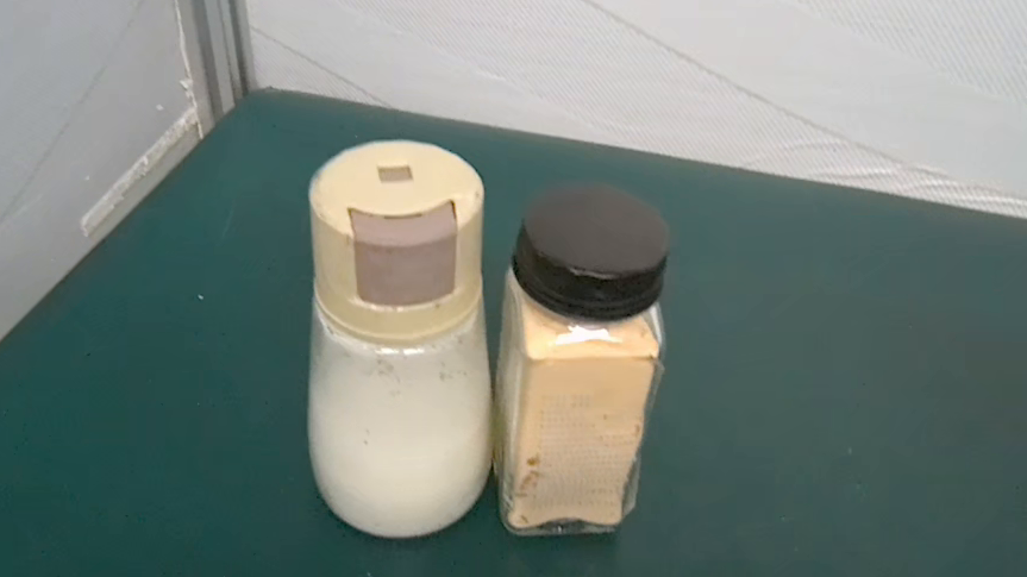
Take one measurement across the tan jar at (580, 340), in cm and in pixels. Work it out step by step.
Real size ~ 10.9 cm
Opposite edges: (566, 532), (593, 187)
Size in pixels = sqrt((593 - 566)**2 + (532 - 187)**2) = 346 px
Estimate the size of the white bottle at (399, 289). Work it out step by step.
Real size ~ 12.0 cm
Opposite edges: (399, 142), (399, 537)
Size in pixels = 537 - 142 = 395 px
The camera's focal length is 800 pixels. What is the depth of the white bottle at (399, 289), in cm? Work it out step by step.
Depth = focal length * real size / size in pixels = 800 * 12.0 / 395 = 24.3 cm
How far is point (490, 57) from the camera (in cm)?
48.0
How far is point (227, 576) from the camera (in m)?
0.264
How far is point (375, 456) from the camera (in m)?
0.252
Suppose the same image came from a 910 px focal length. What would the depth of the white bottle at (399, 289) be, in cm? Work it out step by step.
Depth = focal length * real size / size in pixels = 910 * 12.0 / 395 = 27.6 cm
